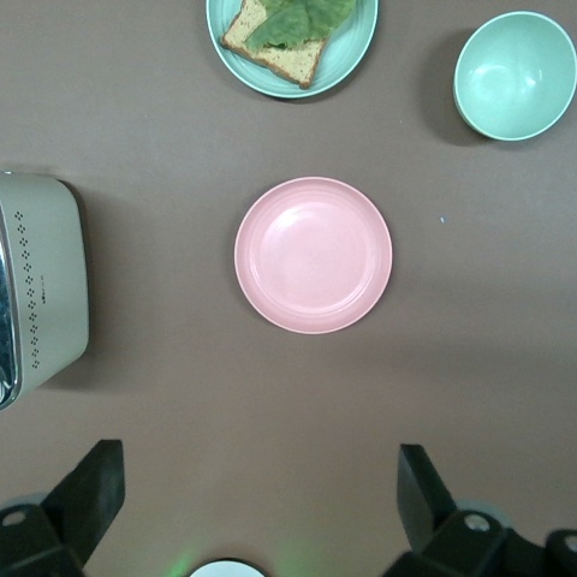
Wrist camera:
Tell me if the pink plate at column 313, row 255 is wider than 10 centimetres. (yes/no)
Yes
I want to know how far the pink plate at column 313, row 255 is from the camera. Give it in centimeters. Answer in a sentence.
From the lens, the pink plate at column 313, row 255 is about 60.9 centimetres away.
